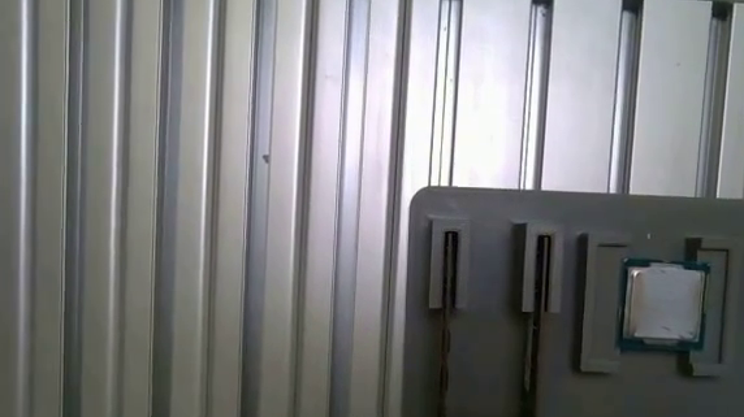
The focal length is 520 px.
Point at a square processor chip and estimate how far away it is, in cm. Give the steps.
Pixel: (664, 304)
Endpoints: (660, 349), (665, 262)
Apparent span = √((665 − 660)² + (349 − 262)²) = 87 px
Actual span ≈ 3.6 cm
Depth = focal length × actual span / apparent span = 520 × 3.6 / 87 = 21.5 cm
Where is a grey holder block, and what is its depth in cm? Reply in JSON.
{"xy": [494, 402], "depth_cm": 22.2}
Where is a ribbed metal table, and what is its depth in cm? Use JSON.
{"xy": [197, 218], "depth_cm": 22.3}
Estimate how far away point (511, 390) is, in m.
0.22
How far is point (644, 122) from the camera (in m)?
0.22
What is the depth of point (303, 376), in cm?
22.7
